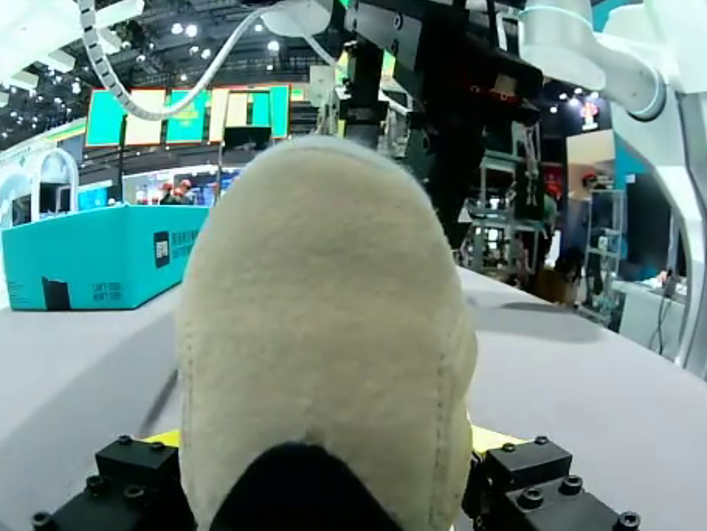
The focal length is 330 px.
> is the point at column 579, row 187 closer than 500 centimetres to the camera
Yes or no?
yes
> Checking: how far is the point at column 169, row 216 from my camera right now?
around 48.5 centimetres
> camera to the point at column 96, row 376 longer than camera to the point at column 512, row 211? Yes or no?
no
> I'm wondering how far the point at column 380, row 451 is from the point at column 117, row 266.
around 44.0 centimetres
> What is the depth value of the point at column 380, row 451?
around 4.8 centimetres
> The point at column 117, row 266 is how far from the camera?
around 35.3 centimetres
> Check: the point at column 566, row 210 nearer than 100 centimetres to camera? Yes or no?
no
